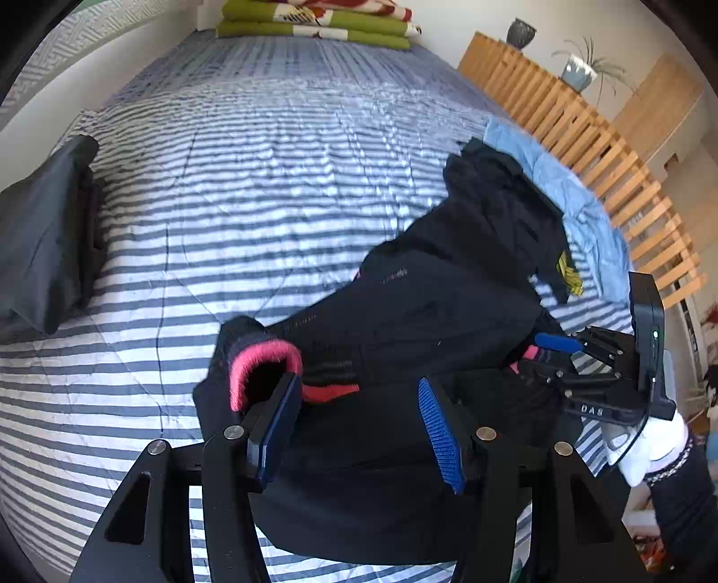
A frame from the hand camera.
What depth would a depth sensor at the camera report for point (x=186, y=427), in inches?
Looks like 7.5 inches.
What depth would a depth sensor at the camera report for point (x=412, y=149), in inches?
Looks like 17.1 inches.
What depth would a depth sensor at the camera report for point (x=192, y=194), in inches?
Looks like 10.9 inches.
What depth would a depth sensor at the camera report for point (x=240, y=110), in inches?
Looks like 14.8 inches.
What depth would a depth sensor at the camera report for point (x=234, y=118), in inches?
Looks like 14.2 inches.
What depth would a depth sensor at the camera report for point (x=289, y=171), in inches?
Looks like 12.9 inches.
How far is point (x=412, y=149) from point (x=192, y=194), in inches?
Straight line: 14.6 inches.
